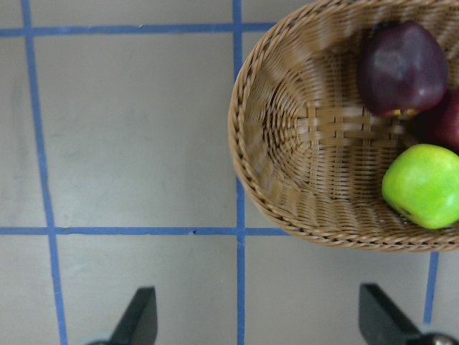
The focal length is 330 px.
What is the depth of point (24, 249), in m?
0.420
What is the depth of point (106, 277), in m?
0.424
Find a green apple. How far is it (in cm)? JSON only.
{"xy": [421, 180], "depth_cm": 32.2}
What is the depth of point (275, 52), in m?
0.322
